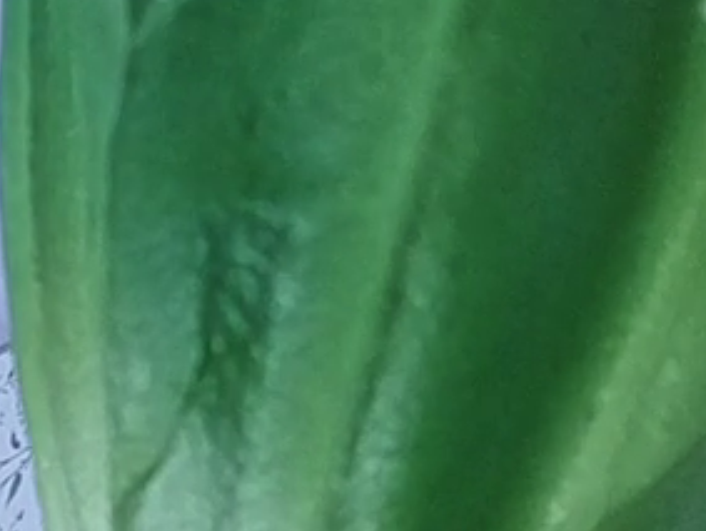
**Estimate how far the spot at pixel (527,407) lies from the spot at pixel (370,255) in the physical scene. I need it in millimeters.**
Straight line: 14 millimeters.

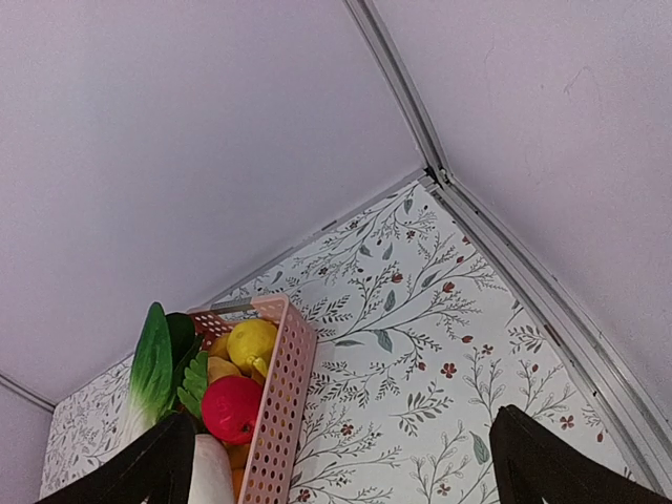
**Estimate how far the spot at pixel (590,138) lies from the spot at pixel (273,166) in the physical scene. I need it in millimeters.**
Straight line: 449 millimeters.

